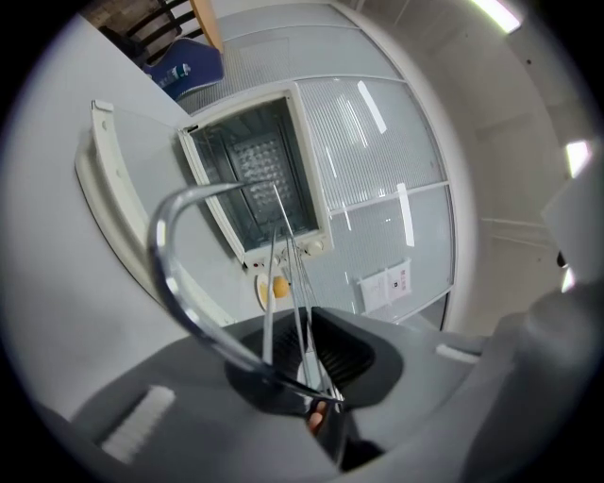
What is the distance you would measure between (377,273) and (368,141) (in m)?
0.949

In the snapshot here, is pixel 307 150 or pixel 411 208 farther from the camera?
pixel 411 208

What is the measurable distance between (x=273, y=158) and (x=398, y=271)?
1120 millimetres

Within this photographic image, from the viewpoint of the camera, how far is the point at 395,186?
883 millimetres

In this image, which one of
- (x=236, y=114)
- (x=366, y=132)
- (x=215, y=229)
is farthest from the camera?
(x=366, y=132)

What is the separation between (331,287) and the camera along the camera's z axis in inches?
37.92

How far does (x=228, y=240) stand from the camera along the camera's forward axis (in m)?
0.302

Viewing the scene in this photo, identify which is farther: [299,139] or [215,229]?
[215,229]

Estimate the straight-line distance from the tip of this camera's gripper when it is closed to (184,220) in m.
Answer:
0.254

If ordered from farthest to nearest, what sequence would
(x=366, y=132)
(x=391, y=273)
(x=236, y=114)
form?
(x=391, y=273)
(x=366, y=132)
(x=236, y=114)

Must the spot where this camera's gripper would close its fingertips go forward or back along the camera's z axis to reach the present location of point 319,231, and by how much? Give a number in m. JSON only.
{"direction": "forward", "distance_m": 0.250}

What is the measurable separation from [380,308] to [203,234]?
1.276 meters

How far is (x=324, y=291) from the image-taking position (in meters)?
0.963

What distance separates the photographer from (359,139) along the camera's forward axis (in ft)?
2.668

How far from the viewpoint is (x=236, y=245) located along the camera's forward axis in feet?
1.074

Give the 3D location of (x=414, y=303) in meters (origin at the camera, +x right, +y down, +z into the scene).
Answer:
(1.016, 0.588, 1.048)

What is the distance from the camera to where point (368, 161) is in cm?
84.3

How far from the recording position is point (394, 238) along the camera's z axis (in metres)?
0.939

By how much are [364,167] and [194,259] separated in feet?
3.328

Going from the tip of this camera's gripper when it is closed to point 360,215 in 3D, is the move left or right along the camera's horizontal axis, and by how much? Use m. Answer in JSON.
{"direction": "right", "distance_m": 0.367}

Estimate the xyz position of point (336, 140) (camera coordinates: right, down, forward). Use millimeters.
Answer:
(210, -651, 805)

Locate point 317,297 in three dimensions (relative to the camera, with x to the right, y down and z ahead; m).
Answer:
(0.095, 0.414, 0.967)

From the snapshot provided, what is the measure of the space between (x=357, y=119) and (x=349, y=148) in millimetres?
258

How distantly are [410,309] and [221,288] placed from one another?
150.3 centimetres

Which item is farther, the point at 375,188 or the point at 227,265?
the point at 375,188

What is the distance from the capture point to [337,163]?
0.832 m

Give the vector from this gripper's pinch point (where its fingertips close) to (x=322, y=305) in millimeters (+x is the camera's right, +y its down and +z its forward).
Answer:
(124, 427, 869)
